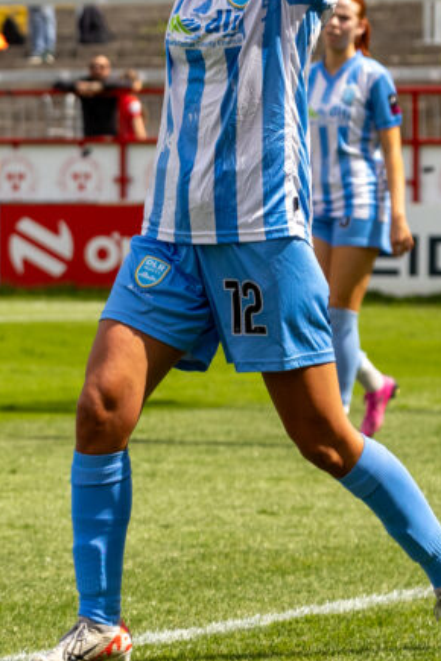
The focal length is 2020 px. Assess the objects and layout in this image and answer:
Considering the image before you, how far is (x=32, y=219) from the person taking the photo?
20252 millimetres

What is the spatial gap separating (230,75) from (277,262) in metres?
0.47

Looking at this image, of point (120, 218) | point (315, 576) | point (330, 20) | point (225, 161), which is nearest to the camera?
point (225, 161)

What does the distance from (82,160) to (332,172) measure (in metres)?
11.1

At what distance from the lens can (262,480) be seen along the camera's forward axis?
8.72m

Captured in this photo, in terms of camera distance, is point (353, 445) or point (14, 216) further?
point (14, 216)

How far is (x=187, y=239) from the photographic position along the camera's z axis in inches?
195

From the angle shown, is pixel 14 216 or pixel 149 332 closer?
pixel 149 332

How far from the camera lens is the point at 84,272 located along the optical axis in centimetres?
2007

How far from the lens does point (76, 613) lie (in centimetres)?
587

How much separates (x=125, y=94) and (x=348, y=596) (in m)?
15.1

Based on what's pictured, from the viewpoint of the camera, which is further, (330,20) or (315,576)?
(330,20)

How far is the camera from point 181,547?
22.8 ft

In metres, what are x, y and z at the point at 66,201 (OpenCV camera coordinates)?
(-1.56, -1.31, 20.47)

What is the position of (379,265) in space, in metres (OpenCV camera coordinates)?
(1.52, -0.63, 19.34)

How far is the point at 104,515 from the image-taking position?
509 centimetres

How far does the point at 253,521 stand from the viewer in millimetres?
7531

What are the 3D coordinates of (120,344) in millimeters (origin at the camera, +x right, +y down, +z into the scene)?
(-244, 33, 4960)

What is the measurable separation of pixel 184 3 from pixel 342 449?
1.17 m

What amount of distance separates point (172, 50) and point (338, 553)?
2407 mm

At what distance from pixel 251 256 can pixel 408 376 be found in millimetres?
8801

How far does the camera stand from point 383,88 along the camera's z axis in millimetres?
9595

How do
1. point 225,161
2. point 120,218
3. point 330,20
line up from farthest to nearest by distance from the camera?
point 120,218 > point 330,20 > point 225,161
